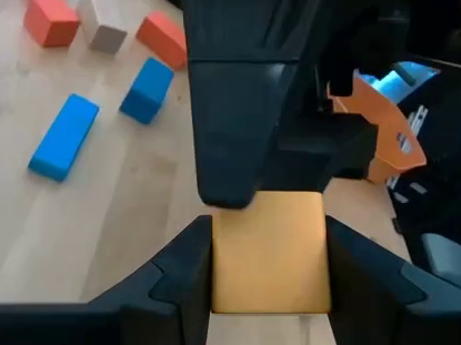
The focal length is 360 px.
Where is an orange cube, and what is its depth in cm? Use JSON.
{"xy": [51, 21], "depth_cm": 30.0}
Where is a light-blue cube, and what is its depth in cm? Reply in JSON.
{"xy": [58, 149], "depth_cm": 25.2}
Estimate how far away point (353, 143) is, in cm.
14.6
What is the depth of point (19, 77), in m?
0.28
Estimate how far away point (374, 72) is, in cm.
15.4
